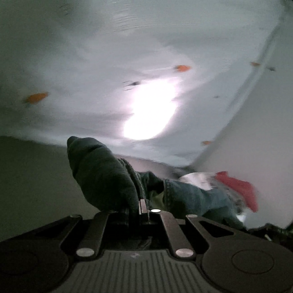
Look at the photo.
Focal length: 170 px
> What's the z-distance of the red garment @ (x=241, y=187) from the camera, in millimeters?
Roughly 650 millimeters from the viewpoint.
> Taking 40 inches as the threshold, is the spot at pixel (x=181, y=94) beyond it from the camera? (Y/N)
N
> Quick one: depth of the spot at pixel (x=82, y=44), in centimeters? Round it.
Around 35 centimeters.
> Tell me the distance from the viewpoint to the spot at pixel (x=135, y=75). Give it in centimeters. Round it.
Somewhere near 49 centimeters.
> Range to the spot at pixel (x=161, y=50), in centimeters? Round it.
The camera is 47 centimeters from the spot at pixel (x=161, y=50).
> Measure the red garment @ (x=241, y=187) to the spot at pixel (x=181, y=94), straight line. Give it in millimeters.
It comes to 466 millimeters.
